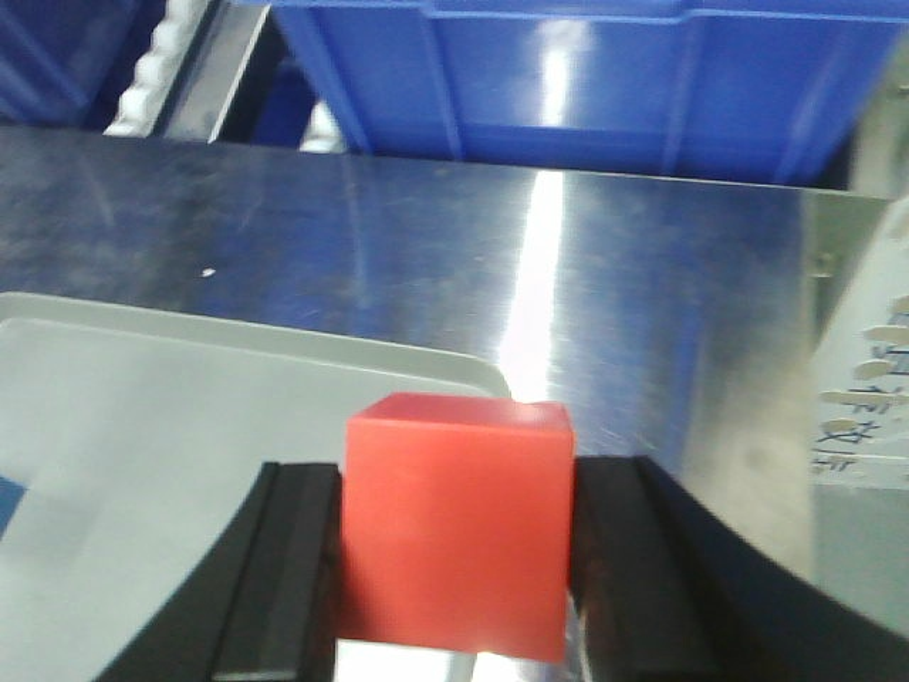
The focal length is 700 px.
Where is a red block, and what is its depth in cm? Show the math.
Location: (456, 503)
Opposite edges: (448, 649), (462, 398)
Apparent size = √((462 − 448)² + (649 − 398)²) = 251 px
Actual size ≈ 3.8 cm
Depth = focal length × actual size / apparent size = 700 × 3.8 / 251 = 10.6 cm
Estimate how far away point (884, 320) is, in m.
0.784
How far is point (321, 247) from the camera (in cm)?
43.5
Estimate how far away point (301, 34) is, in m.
0.388
